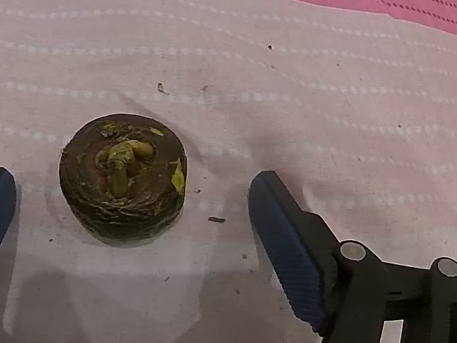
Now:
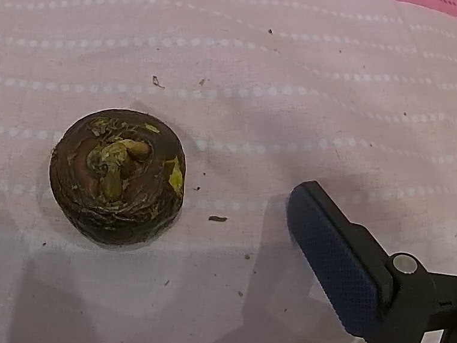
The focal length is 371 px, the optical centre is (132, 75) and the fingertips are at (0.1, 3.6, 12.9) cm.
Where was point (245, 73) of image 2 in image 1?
[246, 81]
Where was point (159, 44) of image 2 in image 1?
[164, 53]
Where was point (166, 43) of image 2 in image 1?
[171, 51]
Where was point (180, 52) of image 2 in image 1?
[184, 60]
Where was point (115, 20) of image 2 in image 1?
[123, 30]
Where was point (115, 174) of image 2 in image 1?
[122, 172]
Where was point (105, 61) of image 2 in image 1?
[113, 68]
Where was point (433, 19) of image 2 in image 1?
[430, 36]
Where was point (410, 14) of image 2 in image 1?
[407, 30]
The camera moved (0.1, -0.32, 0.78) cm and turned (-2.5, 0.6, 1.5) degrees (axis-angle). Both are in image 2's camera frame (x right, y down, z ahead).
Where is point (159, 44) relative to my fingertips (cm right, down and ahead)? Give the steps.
In image 1: (164, 53)
Lens distortion: small
Corrected for the turn = (164, 53) rotated by (2.5, -0.6, -1.5) degrees = (159, 36)
Parallax in y = 36 - 44 = -8 px, too small to triangulate
Estimated depth ≈ 14.5 cm
Right of the camera = (x - centre x) × depth / focal length = (159 - 132) × 14.5 / 371 = 1.1 cm
Down from the camera = (y - centre y) × depth / focal length = (44 - 75) × 14.5 / 371 = -1.2 cm
Offset = (right, down, depth) - fingertips = (1.1, -1.2, 14.5) - (0.1, 3.6, 12.9) = (1.0, -4.8, 1.6) cm
Between the fingers? no
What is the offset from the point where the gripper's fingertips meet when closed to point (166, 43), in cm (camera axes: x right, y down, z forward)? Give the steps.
In image 1: (171, 51)
Lens distortion: small
Corrected for the turn = (171, 51) rotated by (2.5, -0.6, -1.5) degrees = (166, 34)
Parallax in y = 34 - 43 = -9 px, too small to triangulate
Estimated depth ≈ 14.5 cm
Right of the camera = (x - centre x) × depth / focal length = (166 - 132) × 14.5 / 371 = 1.3 cm
Down from the camera = (y - centre y) × depth / focal length = (43 - 75) × 14.5 / 371 = -1.3 cm
Offset = (right, down, depth) - fingertips = (1.3, -1.3, 14.5) - (0.1, 3.6, 12.9) = (1.2, -4.9, 1.6) cm
Between the fingers? no
